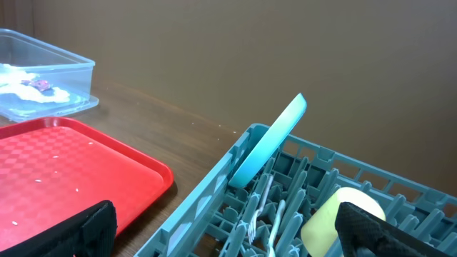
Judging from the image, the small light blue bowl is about sixteen centimetres long.
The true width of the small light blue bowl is two centimetres.
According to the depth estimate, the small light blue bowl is thirty centimetres from the camera.
